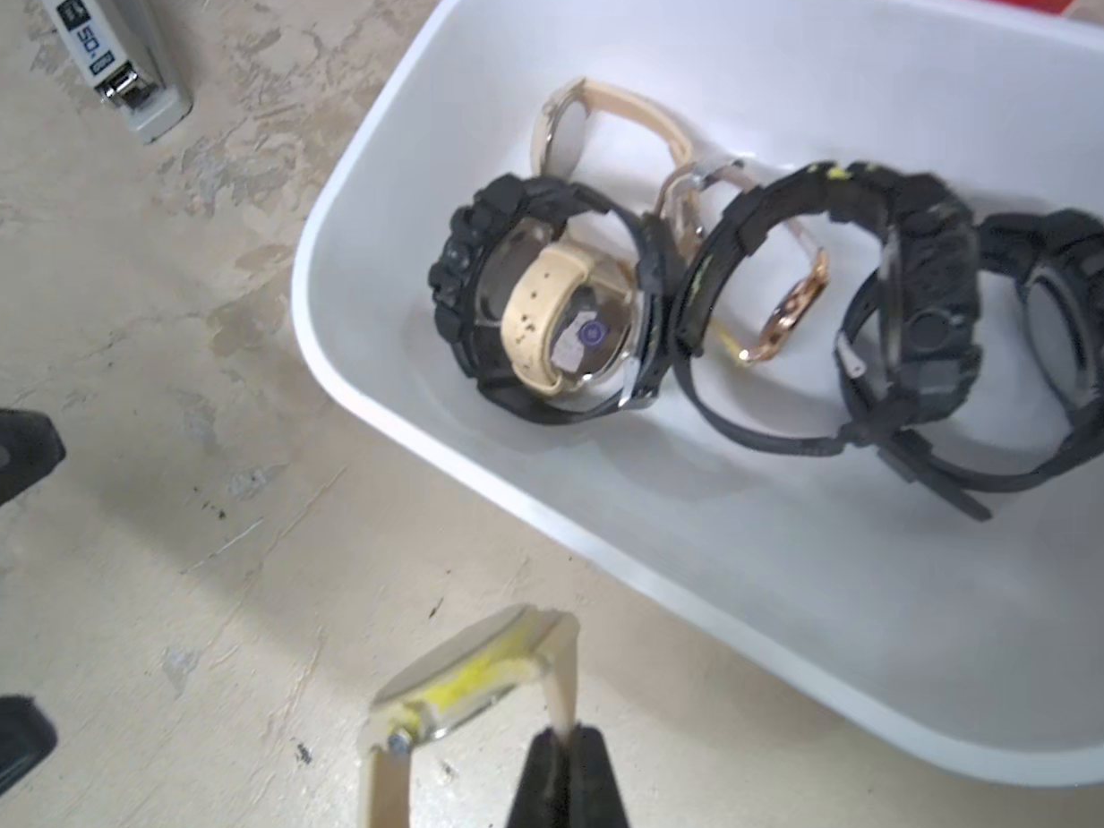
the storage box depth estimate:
17.0 cm
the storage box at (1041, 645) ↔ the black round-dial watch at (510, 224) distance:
19.4 cm
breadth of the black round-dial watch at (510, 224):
7.6 cm
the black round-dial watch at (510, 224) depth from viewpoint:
19.4 cm
